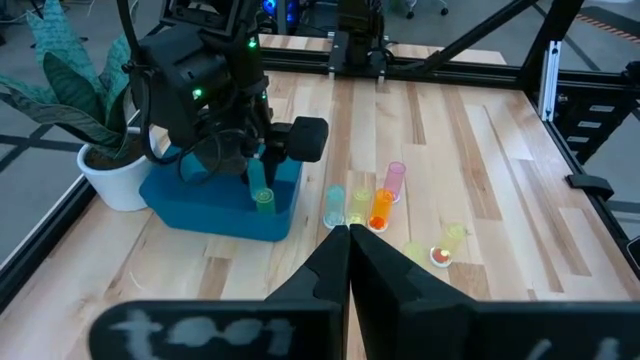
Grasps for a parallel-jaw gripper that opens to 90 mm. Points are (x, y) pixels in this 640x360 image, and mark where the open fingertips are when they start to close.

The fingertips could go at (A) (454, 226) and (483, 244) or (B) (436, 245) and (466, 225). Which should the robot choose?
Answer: B

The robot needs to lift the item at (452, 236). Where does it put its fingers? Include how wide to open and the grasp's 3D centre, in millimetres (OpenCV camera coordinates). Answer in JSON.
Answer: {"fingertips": [[439, 228], [468, 245]], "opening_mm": 40, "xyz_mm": [171, 70, 421]}

